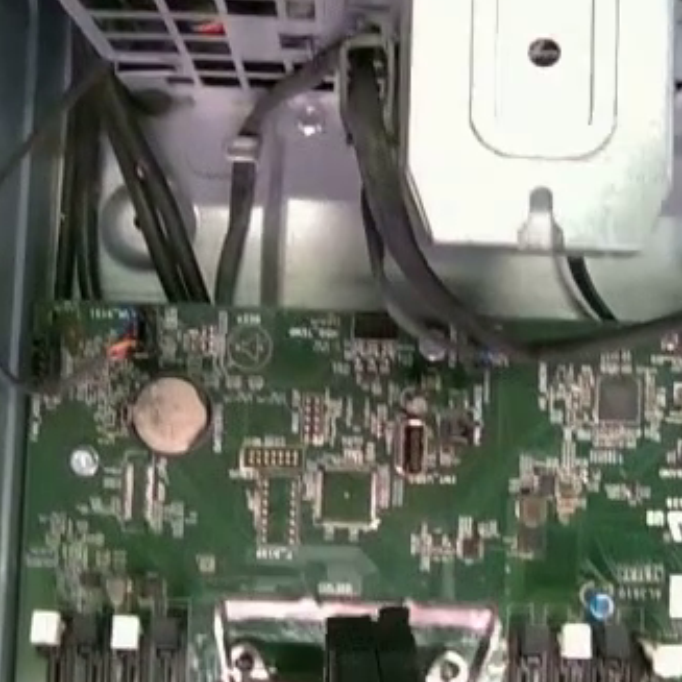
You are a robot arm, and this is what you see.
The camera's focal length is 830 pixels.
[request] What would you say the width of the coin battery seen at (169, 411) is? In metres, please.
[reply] 0.021 m
